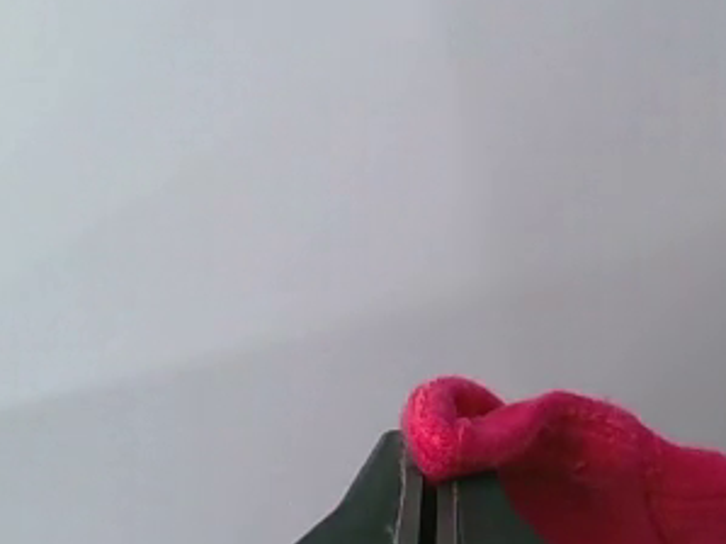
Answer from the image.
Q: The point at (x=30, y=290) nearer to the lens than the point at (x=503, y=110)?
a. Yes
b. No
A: b
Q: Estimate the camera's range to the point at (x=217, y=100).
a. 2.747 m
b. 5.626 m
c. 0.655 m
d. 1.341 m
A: c
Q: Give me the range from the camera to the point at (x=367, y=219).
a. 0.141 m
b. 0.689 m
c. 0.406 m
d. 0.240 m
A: b
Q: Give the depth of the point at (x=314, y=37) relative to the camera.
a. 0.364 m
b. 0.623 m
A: b
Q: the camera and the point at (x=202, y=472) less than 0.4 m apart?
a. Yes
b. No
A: b
